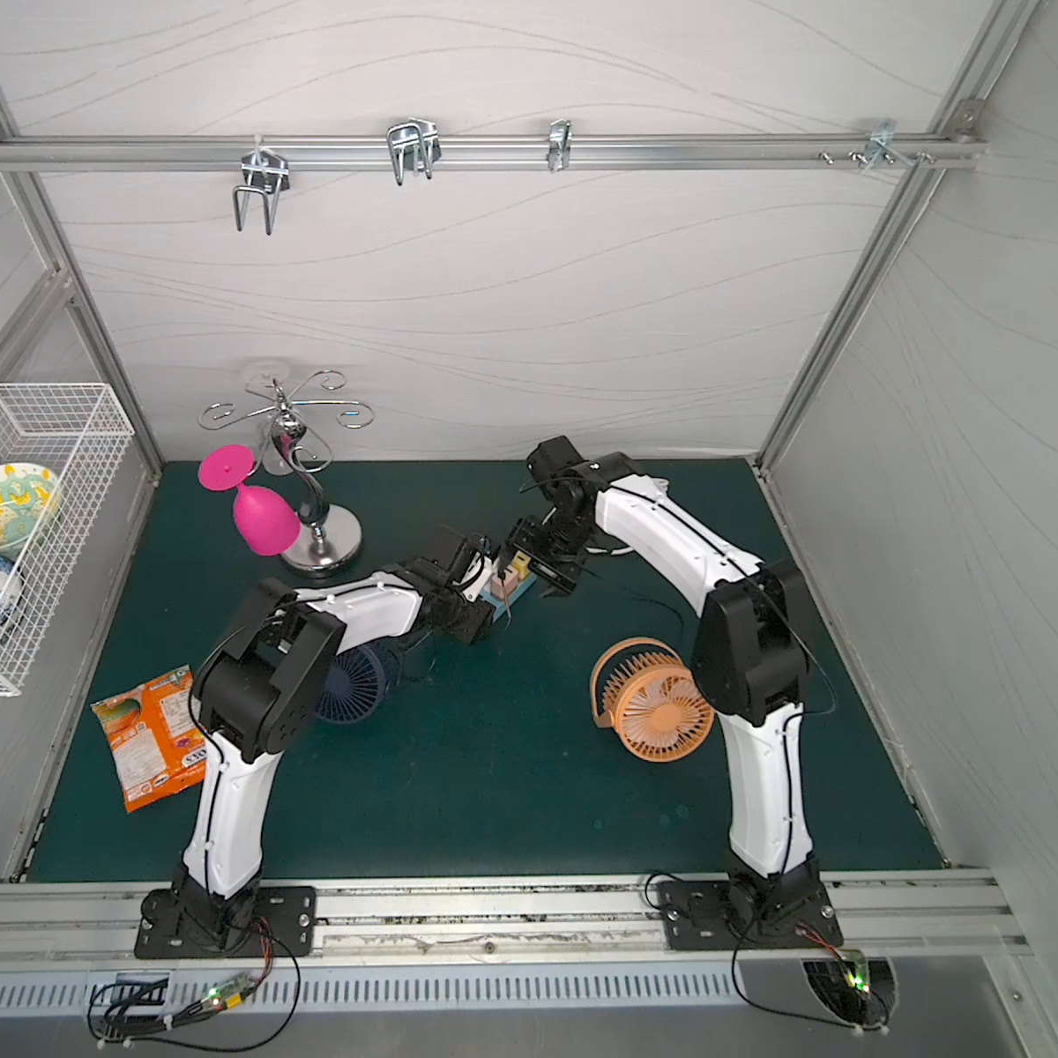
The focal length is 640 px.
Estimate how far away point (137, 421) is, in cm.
116.3
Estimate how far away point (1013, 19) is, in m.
0.725
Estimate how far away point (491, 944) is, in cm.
73.9
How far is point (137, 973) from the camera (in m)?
0.735
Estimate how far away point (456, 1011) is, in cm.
69.8
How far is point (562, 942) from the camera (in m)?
0.741
